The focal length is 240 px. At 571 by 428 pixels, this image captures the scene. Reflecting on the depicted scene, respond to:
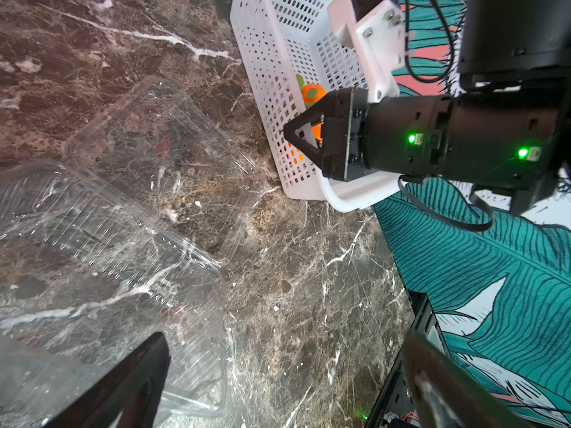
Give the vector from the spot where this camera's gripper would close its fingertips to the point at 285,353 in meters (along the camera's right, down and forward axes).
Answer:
(0.001, 0.118, 0.213)

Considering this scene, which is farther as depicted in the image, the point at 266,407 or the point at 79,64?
the point at 266,407

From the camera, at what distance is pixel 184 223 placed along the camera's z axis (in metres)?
0.260

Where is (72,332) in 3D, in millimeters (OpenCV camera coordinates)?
(-167, 87, 189)

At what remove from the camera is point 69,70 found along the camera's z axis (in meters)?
0.218

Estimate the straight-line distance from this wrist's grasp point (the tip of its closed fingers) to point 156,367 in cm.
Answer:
4.7

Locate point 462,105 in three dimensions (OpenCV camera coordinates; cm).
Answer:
(10.8, -6.2, 14.6)

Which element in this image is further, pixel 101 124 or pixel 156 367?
pixel 101 124

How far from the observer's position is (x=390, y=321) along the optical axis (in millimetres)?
476

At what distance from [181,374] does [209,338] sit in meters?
0.036

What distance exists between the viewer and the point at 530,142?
0.128m

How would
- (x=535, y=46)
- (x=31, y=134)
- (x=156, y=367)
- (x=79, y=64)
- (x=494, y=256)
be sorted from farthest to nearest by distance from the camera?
(x=494, y=256) > (x=79, y=64) > (x=31, y=134) > (x=535, y=46) > (x=156, y=367)

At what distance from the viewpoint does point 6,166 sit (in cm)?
18.1

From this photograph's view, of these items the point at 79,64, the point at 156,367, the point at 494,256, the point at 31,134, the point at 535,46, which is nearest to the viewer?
the point at 156,367

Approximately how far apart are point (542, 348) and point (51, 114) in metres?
0.817

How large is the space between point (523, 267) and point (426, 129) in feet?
1.569

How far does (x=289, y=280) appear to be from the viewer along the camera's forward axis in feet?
1.106

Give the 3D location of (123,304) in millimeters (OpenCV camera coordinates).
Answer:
(-143, 75, 213)

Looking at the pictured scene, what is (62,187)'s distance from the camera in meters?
0.200

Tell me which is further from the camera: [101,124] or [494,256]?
[494,256]

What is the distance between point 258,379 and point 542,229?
1.678ft

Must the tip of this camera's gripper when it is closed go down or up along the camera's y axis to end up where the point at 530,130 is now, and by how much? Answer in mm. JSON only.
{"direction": "up", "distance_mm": 90}

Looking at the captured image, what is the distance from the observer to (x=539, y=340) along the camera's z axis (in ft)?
1.547

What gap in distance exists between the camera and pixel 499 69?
0.124 metres

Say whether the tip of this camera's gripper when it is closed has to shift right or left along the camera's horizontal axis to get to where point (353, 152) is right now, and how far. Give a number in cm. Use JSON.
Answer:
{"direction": "right", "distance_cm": 5.4}

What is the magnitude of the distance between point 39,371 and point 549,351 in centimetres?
75.6

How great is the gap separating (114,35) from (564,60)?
36.2 centimetres
